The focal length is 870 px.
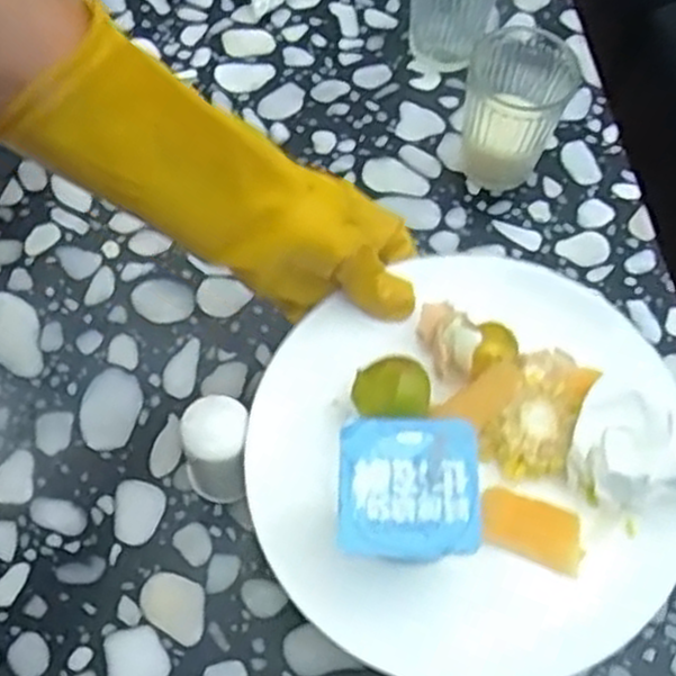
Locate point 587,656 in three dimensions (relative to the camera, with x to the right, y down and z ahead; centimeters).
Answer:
(11.6, 14.8, 40.7)

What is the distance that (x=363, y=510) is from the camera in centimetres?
39.0

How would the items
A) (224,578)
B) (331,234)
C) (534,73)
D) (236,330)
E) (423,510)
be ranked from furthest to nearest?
1. (534,73)
2. (236,330)
3. (224,578)
4. (331,234)
5. (423,510)

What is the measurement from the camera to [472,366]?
455 millimetres

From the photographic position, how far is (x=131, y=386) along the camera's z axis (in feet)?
1.787

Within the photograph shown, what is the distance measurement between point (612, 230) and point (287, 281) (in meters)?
0.270

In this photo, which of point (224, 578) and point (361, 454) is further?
point (224, 578)

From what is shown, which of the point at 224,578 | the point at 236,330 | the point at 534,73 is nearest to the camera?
the point at 224,578

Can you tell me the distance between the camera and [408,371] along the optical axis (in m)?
0.443

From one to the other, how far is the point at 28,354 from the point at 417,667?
314 mm

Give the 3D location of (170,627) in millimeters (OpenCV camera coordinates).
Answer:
(-94, 161, 484)

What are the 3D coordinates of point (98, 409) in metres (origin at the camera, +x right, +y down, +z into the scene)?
(-0.150, 0.045, 0.539)

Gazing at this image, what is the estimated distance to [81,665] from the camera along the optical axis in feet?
1.557

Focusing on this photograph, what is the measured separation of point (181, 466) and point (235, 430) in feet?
0.240

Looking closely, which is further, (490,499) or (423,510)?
(490,499)

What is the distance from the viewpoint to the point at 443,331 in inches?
18.42

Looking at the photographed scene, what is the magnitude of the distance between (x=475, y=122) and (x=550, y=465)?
0.811ft

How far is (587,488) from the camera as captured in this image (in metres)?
0.442

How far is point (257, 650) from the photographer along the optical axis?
480 millimetres

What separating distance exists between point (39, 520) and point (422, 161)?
357 millimetres

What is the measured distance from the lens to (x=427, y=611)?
42.9 centimetres

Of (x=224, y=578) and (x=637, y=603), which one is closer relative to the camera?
(x=637, y=603)

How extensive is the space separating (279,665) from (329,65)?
1.441 ft
